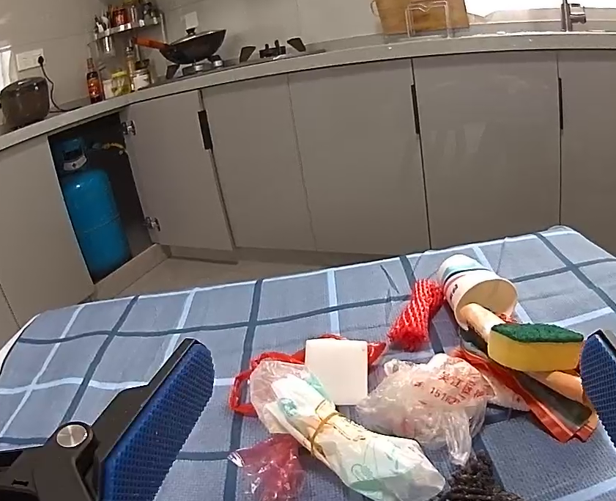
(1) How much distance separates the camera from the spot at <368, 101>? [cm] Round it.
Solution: 133 centimetres
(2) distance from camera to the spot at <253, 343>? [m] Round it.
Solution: 0.53 metres
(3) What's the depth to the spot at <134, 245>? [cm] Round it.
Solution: 207 centimetres
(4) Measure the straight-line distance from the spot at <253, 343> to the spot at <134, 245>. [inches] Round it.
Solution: 68 inches
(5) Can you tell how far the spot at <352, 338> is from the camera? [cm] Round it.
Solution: 49 centimetres
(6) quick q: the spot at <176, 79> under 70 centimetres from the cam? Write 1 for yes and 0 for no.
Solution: 0
